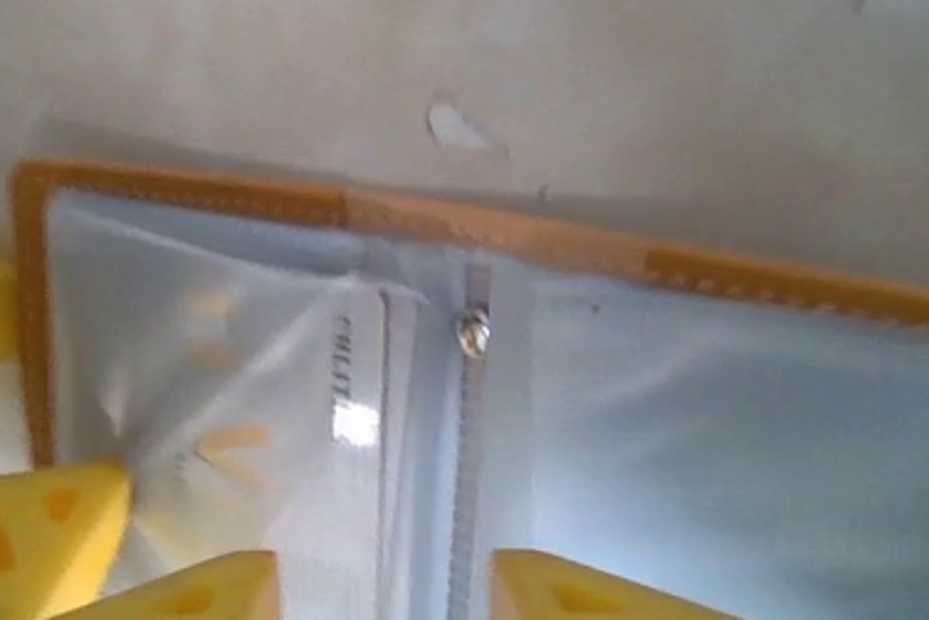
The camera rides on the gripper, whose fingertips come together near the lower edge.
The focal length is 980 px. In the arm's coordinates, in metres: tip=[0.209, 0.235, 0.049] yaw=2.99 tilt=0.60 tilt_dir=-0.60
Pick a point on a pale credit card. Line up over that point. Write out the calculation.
Pale credit card: pixel (352, 371)
Going straight down, the gripper lands at: (537, 457)
Gap right in the image ~ -0.026 m
Gap up in the image ~ 0.008 m
Image right, in the arm's axes = (cos(yaw), sin(yaw)) = (cos(2.99), sin(2.99)) = (-0.989, 0.151)
Image up, in the arm's axes = (-sin(yaw), cos(yaw)) = (-0.151, -0.989)
Move = gap right * image right + gap up * image up = -0.026 * (-0.989, 0.151) + 0.008 * (-0.151, -0.989) = (0.025, -0.012) m
Target = tip + move = (0.209, 0.235) + (0.025, -0.012) = (0.234, 0.223) m
Distance to move = sqrt(0.025**2 + (-0.012)**2) = 0.028 m
Lined up to begin with (within 0.02 m)? 0.028 >= 0.02, so no
